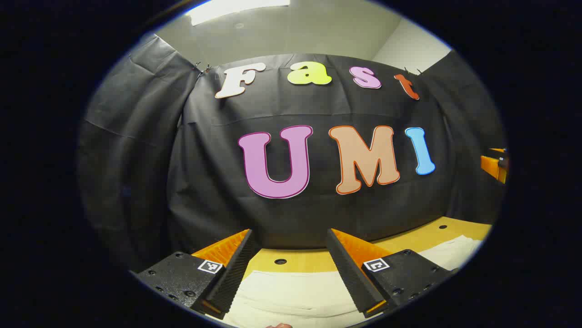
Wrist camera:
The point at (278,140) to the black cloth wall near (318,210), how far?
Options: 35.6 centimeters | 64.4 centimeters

35.6 centimeters

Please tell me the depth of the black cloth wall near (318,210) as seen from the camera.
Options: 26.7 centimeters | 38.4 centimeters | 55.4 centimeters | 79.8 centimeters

55.4 centimeters

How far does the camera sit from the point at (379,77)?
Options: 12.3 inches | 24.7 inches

24.7 inches

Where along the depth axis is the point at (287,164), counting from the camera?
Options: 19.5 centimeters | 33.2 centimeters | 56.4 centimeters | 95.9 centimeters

56.4 centimeters

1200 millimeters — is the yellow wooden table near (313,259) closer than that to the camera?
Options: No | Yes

Yes

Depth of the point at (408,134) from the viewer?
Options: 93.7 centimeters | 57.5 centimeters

57.5 centimeters

